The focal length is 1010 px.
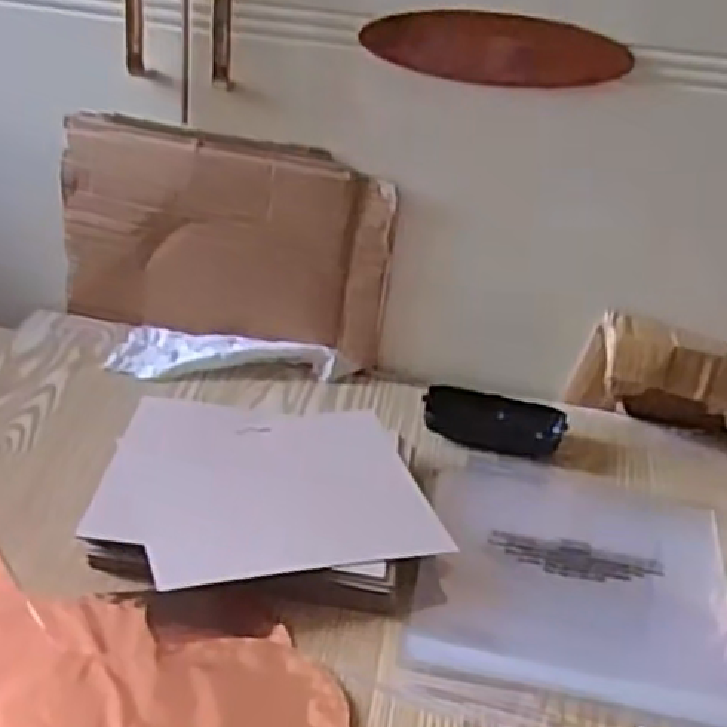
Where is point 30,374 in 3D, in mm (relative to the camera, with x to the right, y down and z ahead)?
(-277, 9, 832)

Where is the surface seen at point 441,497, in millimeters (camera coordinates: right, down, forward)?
(57, 98, 730)

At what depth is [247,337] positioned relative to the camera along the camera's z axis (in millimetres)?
888

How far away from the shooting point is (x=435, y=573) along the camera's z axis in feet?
2.15

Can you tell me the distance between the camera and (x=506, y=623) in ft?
2.05

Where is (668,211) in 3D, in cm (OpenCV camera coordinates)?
(24.4, -12.1, 83.0)

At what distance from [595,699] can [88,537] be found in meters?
0.32

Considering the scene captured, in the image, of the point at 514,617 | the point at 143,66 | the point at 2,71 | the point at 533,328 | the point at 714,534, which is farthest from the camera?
the point at 2,71

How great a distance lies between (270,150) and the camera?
0.82 metres

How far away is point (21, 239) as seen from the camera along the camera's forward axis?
1.52 m

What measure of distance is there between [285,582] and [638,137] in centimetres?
44.9

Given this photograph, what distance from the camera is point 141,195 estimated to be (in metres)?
0.86

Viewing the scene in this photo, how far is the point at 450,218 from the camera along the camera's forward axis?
2.769 ft

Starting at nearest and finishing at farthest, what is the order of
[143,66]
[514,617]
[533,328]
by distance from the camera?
[514,617], [143,66], [533,328]

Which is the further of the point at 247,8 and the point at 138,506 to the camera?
the point at 247,8

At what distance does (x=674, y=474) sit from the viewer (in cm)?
79.8

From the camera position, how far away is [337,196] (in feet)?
2.73

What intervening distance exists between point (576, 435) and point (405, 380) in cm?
15.8

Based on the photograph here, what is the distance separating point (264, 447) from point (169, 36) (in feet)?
1.10

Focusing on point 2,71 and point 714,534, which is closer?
point 714,534

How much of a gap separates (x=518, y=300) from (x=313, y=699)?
43.7 centimetres

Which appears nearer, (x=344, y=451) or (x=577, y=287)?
(x=344, y=451)

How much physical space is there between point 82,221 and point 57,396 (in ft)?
0.57
